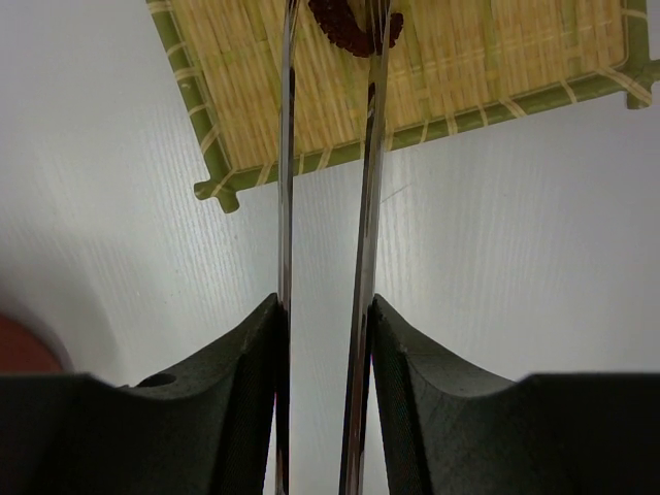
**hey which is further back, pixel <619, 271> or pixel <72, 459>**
pixel <619, 271>

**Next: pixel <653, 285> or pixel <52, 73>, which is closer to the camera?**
pixel <52, 73>

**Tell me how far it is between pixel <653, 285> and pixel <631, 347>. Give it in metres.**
0.048

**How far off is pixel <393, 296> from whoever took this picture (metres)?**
0.256

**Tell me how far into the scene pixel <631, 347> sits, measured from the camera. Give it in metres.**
0.268

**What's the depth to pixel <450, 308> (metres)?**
0.259

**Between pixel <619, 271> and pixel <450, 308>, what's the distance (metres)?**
0.104

